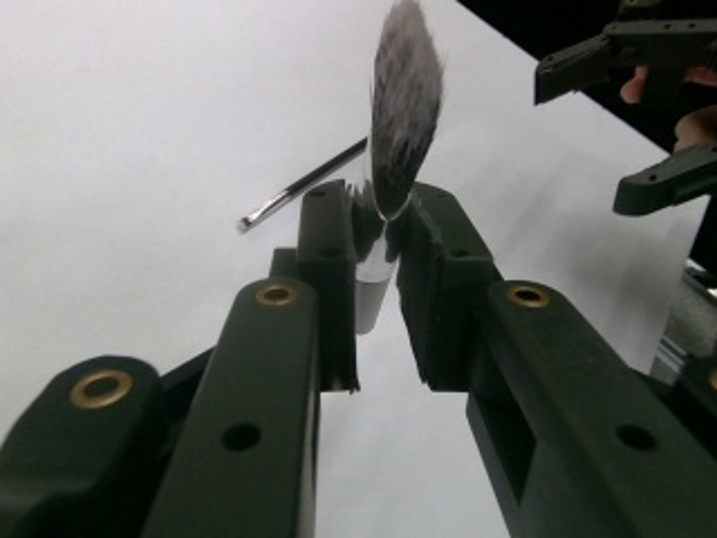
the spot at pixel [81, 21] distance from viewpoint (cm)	30
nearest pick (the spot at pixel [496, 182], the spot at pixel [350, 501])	spot at pixel [350, 501]
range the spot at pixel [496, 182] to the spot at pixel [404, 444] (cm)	21
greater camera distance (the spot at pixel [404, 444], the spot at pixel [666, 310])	spot at pixel [666, 310]
